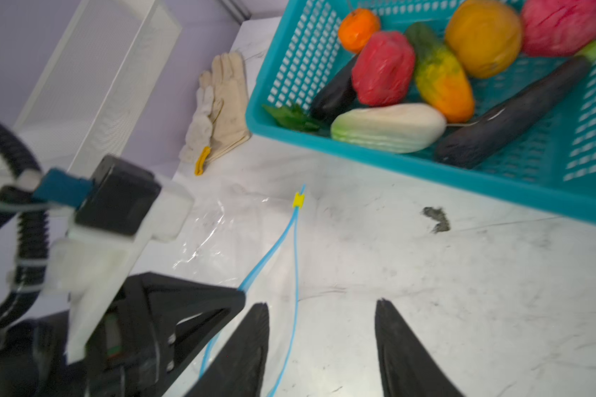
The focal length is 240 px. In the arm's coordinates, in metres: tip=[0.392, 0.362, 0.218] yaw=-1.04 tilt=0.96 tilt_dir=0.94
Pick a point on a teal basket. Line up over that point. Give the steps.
Teal basket: pixel (462, 177)
Going straight down, the gripper lands at: (408, 291)
Offset right in the picture ≈ 0.066 m
Offset up in the picture ≈ 0.073 m
Picture right, in the arm's axes = (cos(yaw), sin(yaw)) = (cos(-1.04), sin(-1.04)) = (0.506, -0.862)
Picture up, in the arm's axes = (-sin(yaw), cos(yaw)) = (0.862, 0.506)
Move = offset right × picture right + offset up × picture up = 0.066 × (0.506, -0.862) + 0.073 × (0.862, 0.506) = (0.096, -0.020) m
Target = tip + move = (0.392, 0.362) + (0.096, -0.020) = (0.488, 0.342) m
Length of the move = √(0.096² + (-0.020)²) = 0.098 m
Already lined up (within 0.02 m)? 0.098 ≥ 0.02, so no
